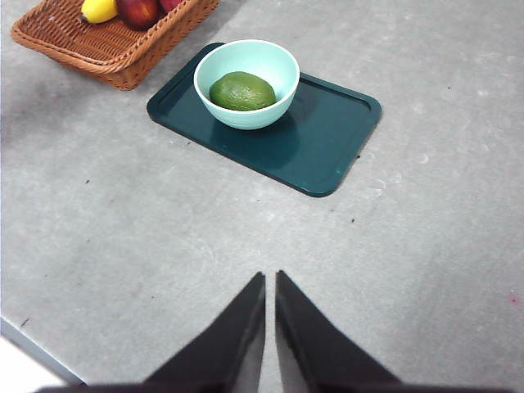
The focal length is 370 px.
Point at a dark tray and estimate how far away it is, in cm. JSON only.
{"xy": [306, 151], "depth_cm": 43.0}
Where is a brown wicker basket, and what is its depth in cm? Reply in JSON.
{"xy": [47, 32], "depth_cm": 51.3}
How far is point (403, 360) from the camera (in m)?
0.313
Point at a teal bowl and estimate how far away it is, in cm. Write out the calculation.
Pixel: (264, 59)
Endpoints: (199, 63), (291, 100)
Size in the image = √((291 - 199)² + (100 - 63)²) = 99 px
Real size ≈ 11.8 cm
Distance from the camera = focal length · real size / size in the image = 370 · 11.8 / 99 = 44.1 cm
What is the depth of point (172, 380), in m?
0.067
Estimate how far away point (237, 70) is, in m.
0.462
